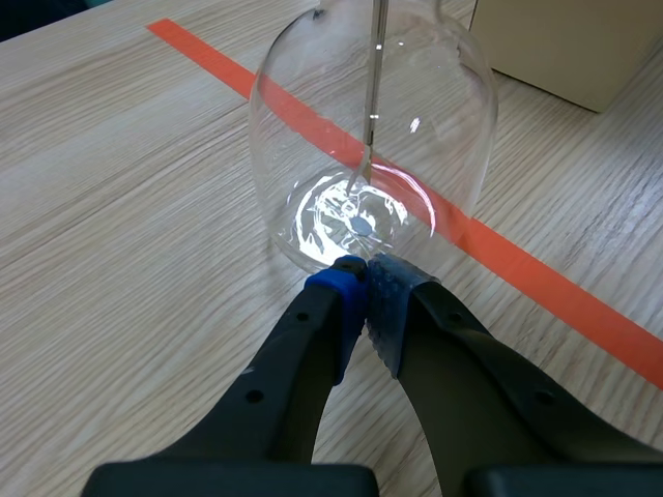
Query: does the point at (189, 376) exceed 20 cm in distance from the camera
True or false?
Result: False.
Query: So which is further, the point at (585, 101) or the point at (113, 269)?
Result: The point at (585, 101).
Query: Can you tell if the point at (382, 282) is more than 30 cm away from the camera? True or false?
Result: False.
